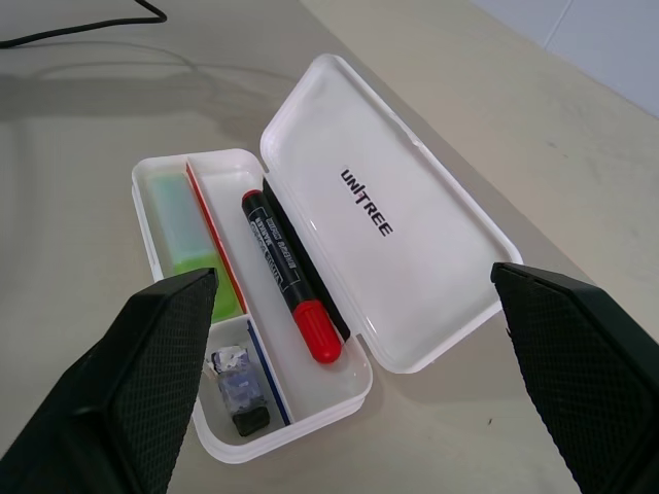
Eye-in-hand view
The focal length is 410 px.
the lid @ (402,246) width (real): 9.2 cm
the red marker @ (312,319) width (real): 1.6 cm
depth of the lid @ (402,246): 22.2 cm
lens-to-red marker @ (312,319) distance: 21.8 cm
